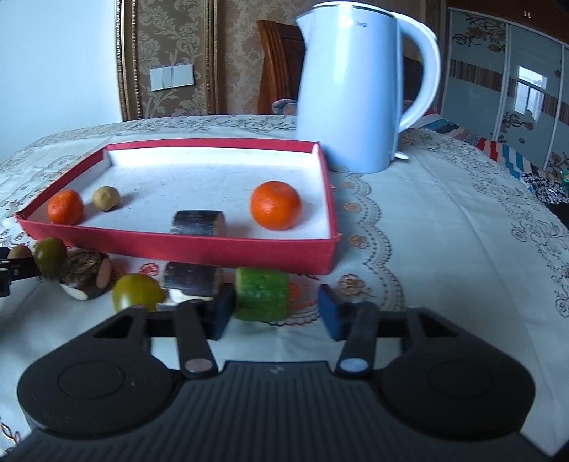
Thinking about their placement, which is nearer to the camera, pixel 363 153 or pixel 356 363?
pixel 356 363

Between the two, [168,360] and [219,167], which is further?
[219,167]

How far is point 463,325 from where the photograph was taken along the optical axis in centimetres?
14.1

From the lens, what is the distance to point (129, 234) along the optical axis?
0.169 metres

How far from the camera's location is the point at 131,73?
747mm

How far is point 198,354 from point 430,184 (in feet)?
1.174

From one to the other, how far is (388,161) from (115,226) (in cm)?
35.3

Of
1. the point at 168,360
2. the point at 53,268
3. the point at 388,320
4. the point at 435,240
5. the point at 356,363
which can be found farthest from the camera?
the point at 435,240

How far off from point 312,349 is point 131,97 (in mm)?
1017

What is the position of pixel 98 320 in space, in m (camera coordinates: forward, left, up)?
(0.141, 0.120, -0.065)

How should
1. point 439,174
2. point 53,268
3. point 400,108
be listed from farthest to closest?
point 439,174 → point 400,108 → point 53,268

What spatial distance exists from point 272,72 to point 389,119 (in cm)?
91.3

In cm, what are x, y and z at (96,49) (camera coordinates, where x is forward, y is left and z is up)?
(64.2, 65.8, 64.2)

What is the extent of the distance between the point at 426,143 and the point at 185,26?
3.096 feet

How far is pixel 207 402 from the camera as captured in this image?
1.72 inches

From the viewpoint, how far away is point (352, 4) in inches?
9.01

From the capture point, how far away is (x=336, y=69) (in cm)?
28.3

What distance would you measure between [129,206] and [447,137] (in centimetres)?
71.6

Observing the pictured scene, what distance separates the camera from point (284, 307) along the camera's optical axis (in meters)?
0.138

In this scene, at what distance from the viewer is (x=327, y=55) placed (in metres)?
0.281

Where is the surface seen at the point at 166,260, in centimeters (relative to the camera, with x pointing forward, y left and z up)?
(18.9, 8.3, -2.7)

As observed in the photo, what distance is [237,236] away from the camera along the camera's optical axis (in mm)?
215

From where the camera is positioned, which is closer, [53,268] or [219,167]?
[53,268]
